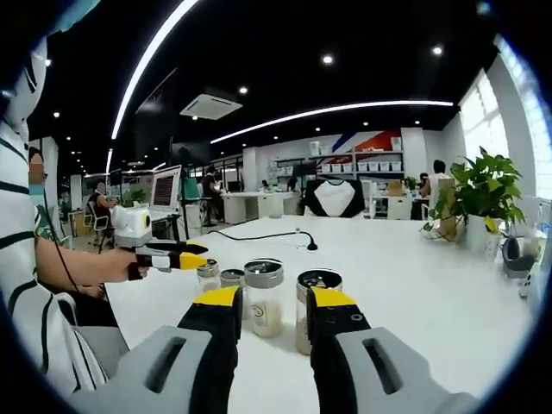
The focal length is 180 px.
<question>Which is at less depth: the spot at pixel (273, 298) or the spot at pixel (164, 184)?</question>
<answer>spot at pixel (273, 298)</answer>
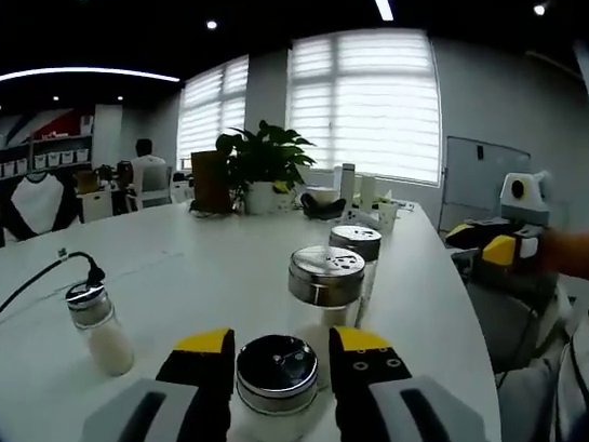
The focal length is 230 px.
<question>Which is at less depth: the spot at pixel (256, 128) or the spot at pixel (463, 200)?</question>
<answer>spot at pixel (463, 200)</answer>
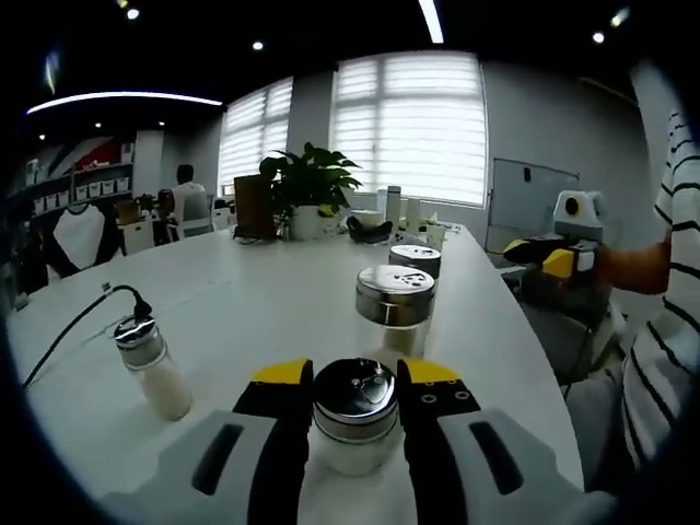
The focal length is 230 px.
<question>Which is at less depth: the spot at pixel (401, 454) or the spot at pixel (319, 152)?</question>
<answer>spot at pixel (401, 454)</answer>
